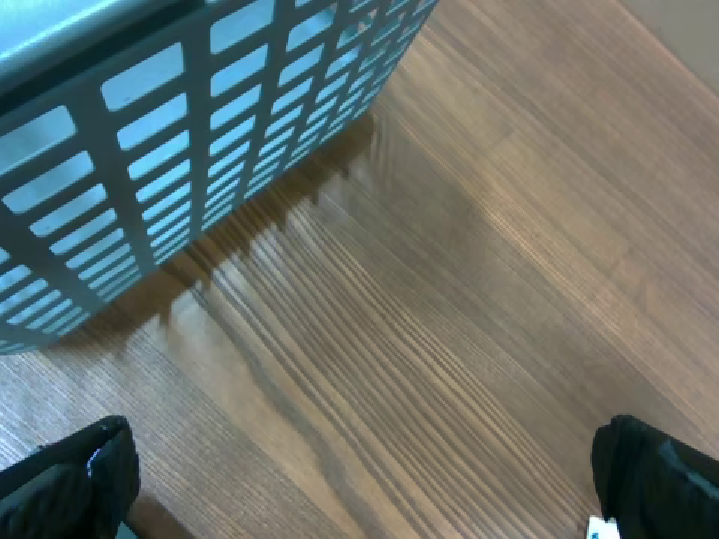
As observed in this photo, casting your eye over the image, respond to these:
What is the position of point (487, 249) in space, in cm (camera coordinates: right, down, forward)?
(11.3, -1.8, 42.7)

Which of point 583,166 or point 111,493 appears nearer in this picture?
point 111,493

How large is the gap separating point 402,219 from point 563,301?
16.4 cm

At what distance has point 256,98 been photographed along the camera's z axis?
0.687 ft

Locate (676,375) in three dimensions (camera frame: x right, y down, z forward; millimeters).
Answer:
(292, 97, 436)

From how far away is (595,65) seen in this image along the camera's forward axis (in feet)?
1.772

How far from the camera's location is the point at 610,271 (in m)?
0.454

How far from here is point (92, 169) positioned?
6.35 inches

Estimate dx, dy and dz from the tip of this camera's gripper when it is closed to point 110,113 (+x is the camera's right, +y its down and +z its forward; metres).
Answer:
(-0.074, -0.079, 0.046)

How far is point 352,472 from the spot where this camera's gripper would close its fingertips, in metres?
0.269

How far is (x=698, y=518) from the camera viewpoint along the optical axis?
0.069 m

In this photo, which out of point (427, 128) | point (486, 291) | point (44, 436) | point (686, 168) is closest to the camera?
point (44, 436)

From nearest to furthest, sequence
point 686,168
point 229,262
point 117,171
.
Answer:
point 117,171, point 229,262, point 686,168

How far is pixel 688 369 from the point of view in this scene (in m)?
0.441

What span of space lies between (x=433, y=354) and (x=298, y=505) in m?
0.147

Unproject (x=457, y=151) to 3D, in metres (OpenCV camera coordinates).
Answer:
(0.092, -0.110, 0.452)

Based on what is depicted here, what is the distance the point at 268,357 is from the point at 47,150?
0.239 meters

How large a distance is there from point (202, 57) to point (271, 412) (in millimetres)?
251

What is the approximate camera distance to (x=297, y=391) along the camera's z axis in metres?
0.349

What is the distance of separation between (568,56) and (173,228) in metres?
0.476

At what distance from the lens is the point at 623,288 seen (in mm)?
451

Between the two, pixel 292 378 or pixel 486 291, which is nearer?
pixel 292 378

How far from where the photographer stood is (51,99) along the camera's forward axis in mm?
119

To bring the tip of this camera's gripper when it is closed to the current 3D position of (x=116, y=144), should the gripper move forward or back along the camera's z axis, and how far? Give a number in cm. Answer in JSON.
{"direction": "forward", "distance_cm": 6.3}

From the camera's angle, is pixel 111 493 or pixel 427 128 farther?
pixel 427 128

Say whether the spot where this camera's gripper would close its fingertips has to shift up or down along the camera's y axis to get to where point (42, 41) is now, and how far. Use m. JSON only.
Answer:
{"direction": "up", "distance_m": 0.083}

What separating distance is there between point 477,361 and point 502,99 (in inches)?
10.62
